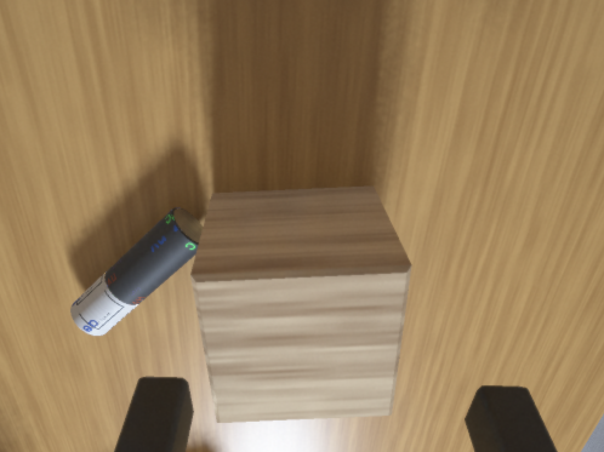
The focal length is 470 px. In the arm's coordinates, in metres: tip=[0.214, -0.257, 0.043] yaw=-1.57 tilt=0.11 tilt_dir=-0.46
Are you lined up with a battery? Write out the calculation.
Battery: pixel (138, 273)
Going straight down, the gripper lands at: (327, 375)
Offset right in the picture ≈ -0.053 m
Offset up in the picture ≈ 0.009 m
Picture right, in the arm's axes = (cos(yaw), sin(yaw)) = (cos(-1.57), sin(-1.57)) = (0.001, -1.000)
Picture up, in the arm's axes = (-sin(yaw), cos(yaw)) = (1.000, 0.001)
Move = offset right · picture right + offset up · picture up = -0.053 · (0.001, -1.000) + 0.009 · (1.000, 0.001) = (0.009, 0.053) m
Target = tip + move = (0.214, -0.257) + (0.009, 0.053) = (0.223, -0.204) m
Length of the move = √(0.009² + 0.053²) = 0.054 m
Lined up (within 0.02 m)? 0.054 ≥ 0.02, so no
